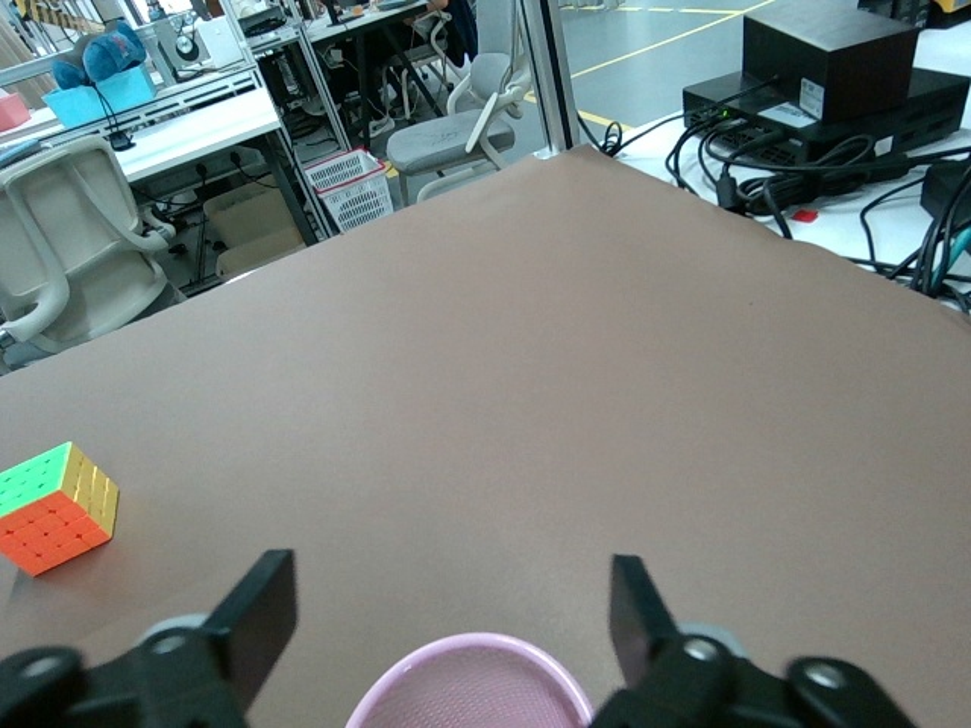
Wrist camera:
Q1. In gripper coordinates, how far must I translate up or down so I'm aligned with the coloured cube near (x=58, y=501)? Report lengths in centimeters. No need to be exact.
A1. Move the gripper 5 centimeters down.

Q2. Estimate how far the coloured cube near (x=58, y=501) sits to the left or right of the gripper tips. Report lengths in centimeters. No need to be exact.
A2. Probably 30 centimeters to the left.

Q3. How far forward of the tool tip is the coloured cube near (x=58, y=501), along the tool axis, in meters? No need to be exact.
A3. 0.24 meters forward.

